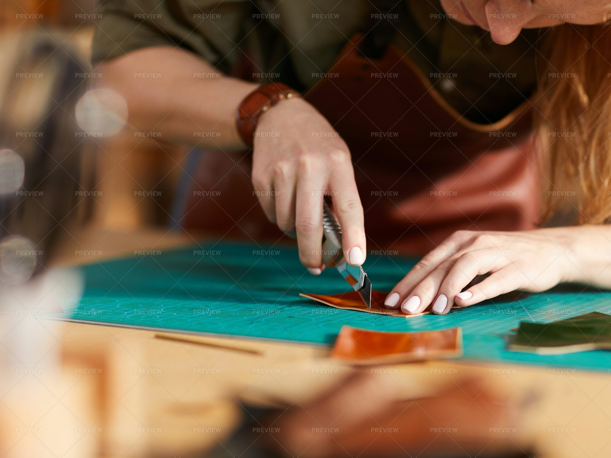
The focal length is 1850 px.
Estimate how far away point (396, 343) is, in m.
1.13
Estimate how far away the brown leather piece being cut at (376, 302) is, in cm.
123.0
